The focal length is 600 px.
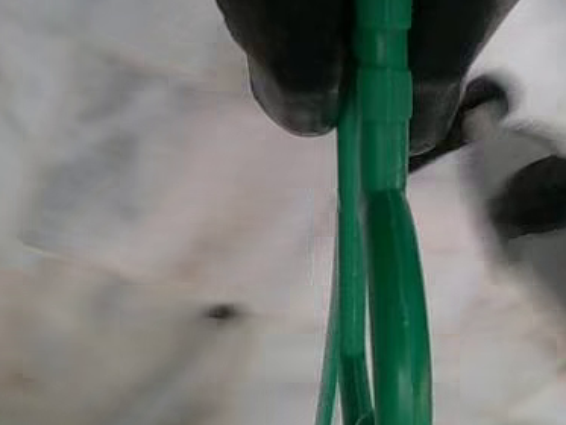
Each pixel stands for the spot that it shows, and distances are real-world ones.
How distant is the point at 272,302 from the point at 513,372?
1.299ft

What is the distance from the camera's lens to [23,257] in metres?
0.799

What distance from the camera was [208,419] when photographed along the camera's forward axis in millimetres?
894

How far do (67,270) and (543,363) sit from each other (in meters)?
0.710

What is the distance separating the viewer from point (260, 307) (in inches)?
33.01

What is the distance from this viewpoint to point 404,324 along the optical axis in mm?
62

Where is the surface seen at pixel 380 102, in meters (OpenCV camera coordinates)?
(0.011, -0.012, 0.065)

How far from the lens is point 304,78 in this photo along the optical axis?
0.241 feet

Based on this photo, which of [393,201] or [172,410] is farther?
[172,410]

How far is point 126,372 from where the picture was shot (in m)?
0.858

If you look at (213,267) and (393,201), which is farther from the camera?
(213,267)

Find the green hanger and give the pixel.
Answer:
[386,284]

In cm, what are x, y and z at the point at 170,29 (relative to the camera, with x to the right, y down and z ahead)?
(-12.5, -20.4, 66.6)

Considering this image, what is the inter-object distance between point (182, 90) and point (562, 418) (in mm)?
793

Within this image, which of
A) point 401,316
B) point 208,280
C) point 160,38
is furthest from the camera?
point 208,280

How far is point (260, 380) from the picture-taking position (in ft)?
2.888

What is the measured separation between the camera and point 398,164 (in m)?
0.067

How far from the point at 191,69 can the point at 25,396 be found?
1.692ft
